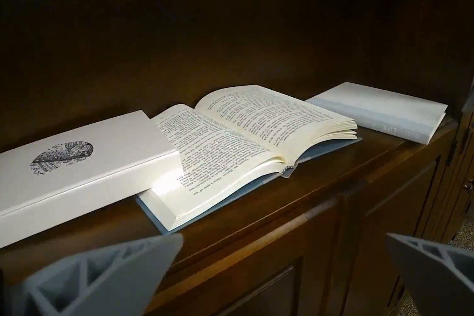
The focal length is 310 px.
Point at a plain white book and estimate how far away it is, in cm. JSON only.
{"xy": [38, 185], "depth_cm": 28.5}
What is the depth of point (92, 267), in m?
0.079
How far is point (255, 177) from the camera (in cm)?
35.4
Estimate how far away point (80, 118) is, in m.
0.417
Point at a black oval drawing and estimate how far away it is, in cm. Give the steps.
Position in the image: (69, 152)
Edge pixels: (30, 166), (91, 144)
Apparent size = √((91 - 30)² + (166 - 144)²) = 65 px
Physical size ≈ 7.4 cm
Distance = focal length × physical size / apparent size = 310 × 7.4 / 65 = 35.3 cm
